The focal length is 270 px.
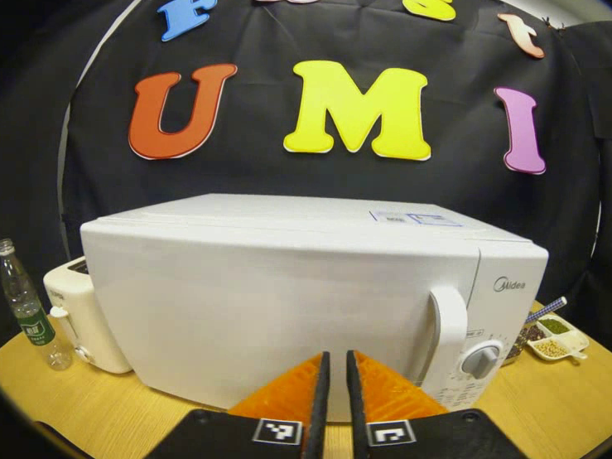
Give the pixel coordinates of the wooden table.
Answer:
(562, 408)

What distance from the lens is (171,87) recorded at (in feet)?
1.74

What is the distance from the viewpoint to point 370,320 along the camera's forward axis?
15.4cm

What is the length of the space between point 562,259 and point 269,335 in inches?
34.57

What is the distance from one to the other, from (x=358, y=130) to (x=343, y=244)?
49.1 cm

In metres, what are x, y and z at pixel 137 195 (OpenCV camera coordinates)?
(-0.434, -0.100, 0.570)

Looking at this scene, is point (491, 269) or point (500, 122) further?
point (500, 122)

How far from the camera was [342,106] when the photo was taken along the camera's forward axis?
0.54 m

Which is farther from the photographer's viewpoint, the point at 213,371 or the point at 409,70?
the point at 409,70

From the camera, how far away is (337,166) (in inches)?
22.32

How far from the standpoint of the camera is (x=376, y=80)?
524 millimetres

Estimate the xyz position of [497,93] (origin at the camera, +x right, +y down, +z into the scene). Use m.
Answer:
(0.487, -0.425, 0.476)

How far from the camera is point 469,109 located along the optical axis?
50.2 cm

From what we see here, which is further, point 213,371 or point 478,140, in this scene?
point 478,140

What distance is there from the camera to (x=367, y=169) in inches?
22.22

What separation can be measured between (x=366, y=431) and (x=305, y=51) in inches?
28.94

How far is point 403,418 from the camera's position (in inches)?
2.53

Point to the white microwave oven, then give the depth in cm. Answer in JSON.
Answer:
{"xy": [281, 300], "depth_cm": 15.5}

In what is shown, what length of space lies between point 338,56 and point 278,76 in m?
0.16
